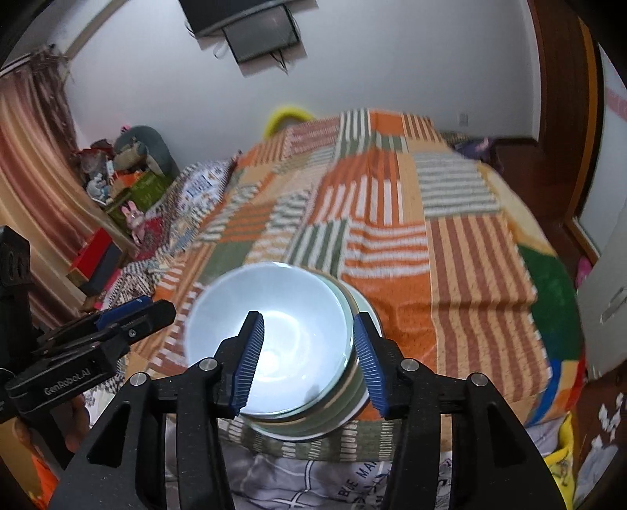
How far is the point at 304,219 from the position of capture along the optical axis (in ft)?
1.419

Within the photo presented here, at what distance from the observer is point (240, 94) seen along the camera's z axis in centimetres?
125.1

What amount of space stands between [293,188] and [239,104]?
1.214m

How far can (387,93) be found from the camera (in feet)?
4.056

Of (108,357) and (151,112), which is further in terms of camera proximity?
(151,112)

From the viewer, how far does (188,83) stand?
114.4 cm

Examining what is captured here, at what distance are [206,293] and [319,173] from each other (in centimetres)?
45.4

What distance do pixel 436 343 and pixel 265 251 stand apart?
30.2 cm

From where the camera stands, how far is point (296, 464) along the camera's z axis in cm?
19.4

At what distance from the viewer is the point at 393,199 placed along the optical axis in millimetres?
381

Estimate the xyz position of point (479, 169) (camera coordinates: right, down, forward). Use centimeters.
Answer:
(33.4, -17.6, 35.6)

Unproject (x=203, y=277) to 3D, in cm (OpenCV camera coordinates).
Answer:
(-19.8, 3.2, 43.7)

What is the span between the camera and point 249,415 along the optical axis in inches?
6.19

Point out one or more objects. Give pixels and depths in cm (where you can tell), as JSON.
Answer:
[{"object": "striped quilt", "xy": [450, 274], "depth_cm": 24.9}, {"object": "screen", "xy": [258, 31]}]

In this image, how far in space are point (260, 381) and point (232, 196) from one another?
61.6cm

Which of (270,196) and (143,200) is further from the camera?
(143,200)

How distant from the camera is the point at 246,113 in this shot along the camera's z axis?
135.6 centimetres

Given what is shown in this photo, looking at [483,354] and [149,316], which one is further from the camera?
[483,354]
